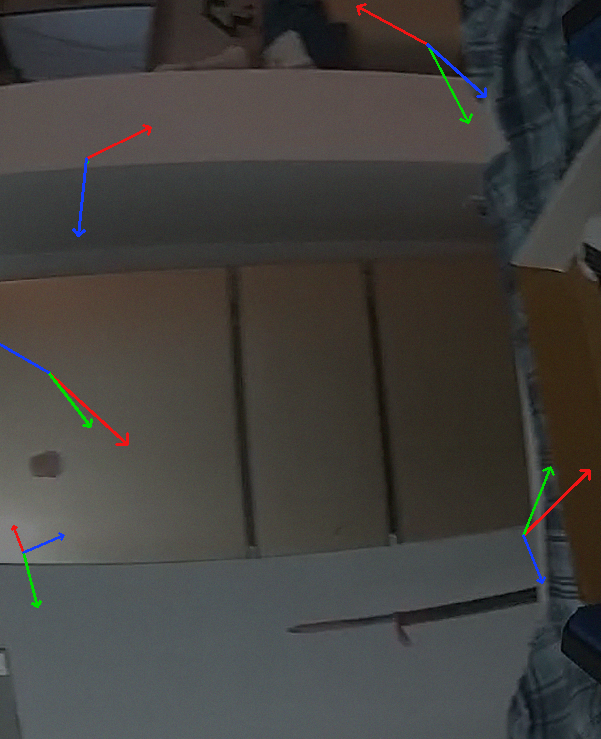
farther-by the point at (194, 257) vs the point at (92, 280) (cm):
57
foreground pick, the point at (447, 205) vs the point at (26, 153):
point at (26, 153)
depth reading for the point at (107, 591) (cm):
152
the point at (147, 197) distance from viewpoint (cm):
143
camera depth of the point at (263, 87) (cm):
132
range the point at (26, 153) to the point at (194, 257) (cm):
58
